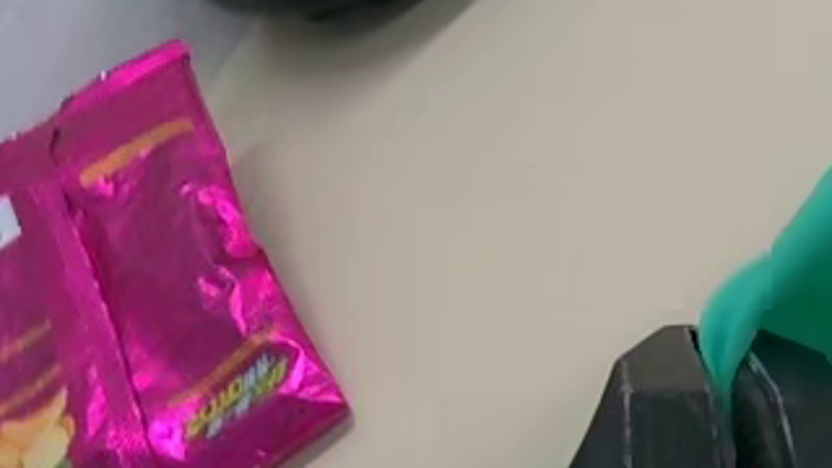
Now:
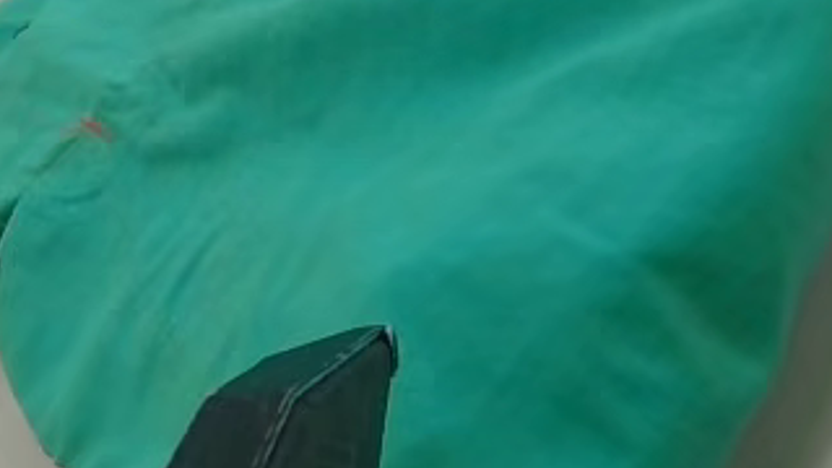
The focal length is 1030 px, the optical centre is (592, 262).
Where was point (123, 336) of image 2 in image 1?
out of view
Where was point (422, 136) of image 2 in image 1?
out of view
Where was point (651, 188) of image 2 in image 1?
out of view
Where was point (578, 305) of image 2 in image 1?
out of view
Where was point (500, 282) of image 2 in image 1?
out of view
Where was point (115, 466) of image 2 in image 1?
out of view
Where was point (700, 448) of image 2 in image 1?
out of view
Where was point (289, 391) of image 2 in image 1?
on the gripper
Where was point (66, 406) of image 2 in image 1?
out of view
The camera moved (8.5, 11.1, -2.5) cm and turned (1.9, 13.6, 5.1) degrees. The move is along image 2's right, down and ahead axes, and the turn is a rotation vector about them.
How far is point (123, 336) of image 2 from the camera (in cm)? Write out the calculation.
In image 1: out of view, so can't triangulate
Depth ≈ 17.7 cm
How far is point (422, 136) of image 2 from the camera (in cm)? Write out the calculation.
In image 1: out of view, so can't triangulate
Depth ≈ 15.4 cm
